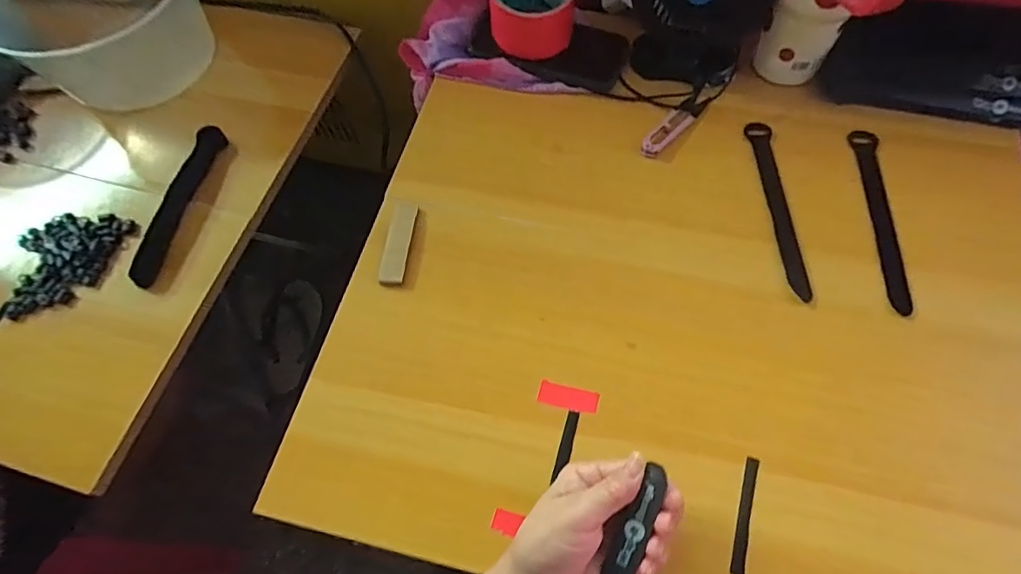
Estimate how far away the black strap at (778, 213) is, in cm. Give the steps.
Opposite edges: (755, 122), (807, 303)
Physical span ≈ 17.5 cm
Apparent span = √((807 - 755)² + (303 - 122)²) = 188 px
Focal length ≈ 510 px
Depth = focal length × physical span / apparent span = 510 × 17.5 / 188 = 47.5 cm
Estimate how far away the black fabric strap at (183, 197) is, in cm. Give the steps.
Opposite edges: (219, 128), (135, 284)
Physical span ≈ 19.4 cm
Apparent span = √((219 - 135)² + (284 - 128)²) = 177 px
Depth = focal length × physical span / apparent span = 510 × 19.4 / 177 = 55.9 cm
